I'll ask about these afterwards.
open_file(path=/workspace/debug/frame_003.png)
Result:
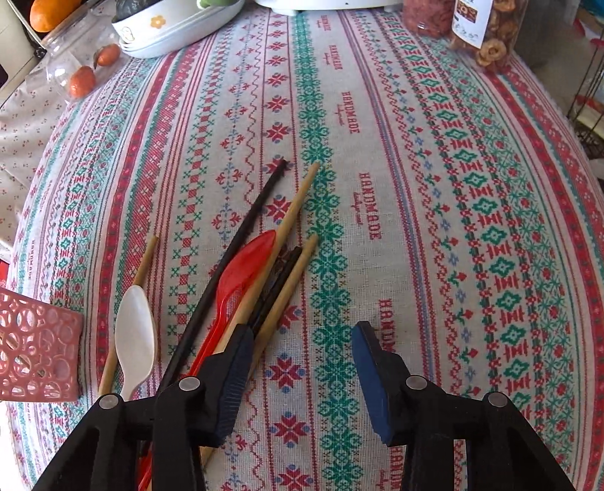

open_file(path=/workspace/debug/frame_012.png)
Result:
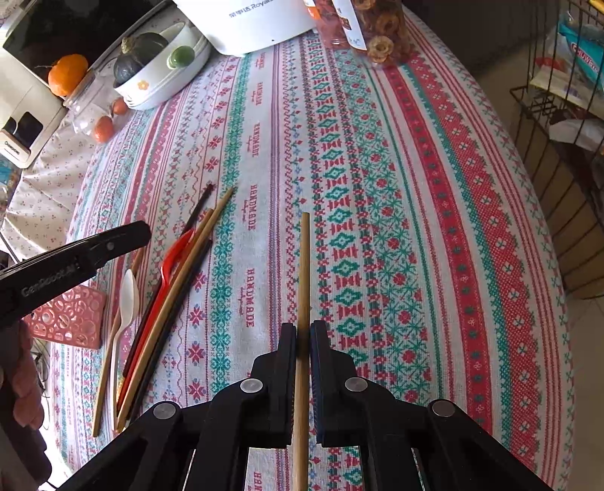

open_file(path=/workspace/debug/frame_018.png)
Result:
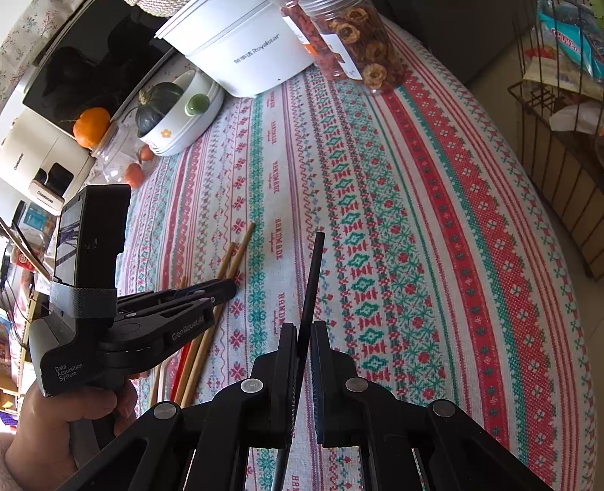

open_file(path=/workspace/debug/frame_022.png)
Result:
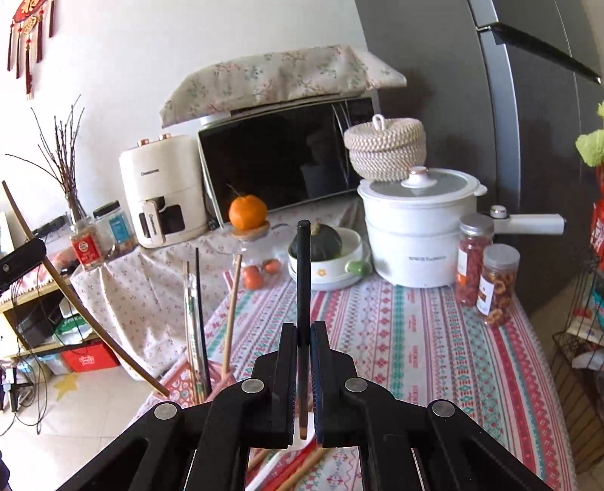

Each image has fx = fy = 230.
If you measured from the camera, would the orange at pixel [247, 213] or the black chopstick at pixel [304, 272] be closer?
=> black chopstick
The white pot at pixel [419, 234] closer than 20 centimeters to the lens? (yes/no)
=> No.
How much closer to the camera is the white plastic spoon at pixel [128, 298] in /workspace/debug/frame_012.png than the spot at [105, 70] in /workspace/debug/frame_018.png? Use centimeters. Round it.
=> 17
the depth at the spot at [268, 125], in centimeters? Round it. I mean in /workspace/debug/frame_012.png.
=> 24
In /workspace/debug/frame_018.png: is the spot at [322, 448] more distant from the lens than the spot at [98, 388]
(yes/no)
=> Yes.
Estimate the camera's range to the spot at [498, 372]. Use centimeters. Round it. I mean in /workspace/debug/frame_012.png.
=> 11
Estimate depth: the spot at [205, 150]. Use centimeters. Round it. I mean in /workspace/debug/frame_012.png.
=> 26
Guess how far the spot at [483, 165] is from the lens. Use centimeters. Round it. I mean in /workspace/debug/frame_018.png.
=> 16
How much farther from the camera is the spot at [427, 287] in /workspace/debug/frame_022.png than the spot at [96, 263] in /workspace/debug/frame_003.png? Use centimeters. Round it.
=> 31
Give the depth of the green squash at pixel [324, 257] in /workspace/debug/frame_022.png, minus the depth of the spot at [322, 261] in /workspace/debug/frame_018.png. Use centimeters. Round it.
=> 32
